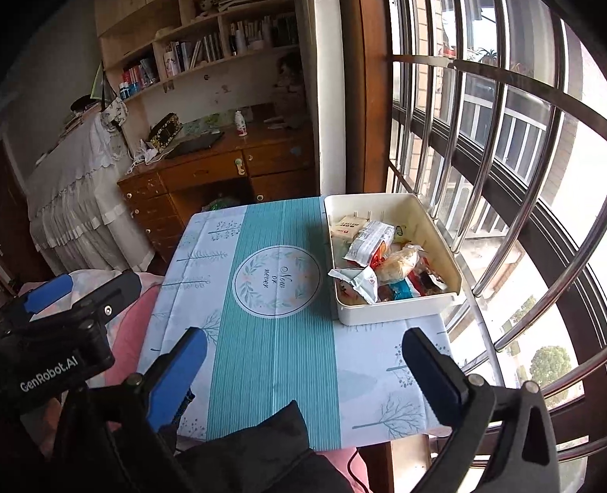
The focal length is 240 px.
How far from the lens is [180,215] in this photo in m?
1.299

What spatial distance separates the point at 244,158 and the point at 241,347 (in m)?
0.920

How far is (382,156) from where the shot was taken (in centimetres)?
79.0

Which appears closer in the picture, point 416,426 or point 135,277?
point 135,277

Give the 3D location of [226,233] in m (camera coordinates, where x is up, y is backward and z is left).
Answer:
(0.039, -0.659, 0.224)

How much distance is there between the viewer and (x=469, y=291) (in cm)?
37.2

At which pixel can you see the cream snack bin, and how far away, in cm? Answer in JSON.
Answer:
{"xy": [438, 300], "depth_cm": 35.9}

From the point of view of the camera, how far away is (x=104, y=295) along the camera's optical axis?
3.65 inches

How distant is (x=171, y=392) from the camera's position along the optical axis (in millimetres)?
73

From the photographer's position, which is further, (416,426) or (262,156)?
(262,156)

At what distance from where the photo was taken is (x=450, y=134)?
378mm

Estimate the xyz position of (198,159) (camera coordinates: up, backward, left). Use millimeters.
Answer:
(446, -1047, 526)

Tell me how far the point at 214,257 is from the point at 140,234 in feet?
4.012

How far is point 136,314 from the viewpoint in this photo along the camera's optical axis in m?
0.670

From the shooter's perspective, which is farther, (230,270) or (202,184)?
(202,184)

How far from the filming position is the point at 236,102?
1305mm

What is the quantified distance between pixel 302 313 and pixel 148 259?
5.114 ft

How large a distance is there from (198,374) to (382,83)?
92.9cm
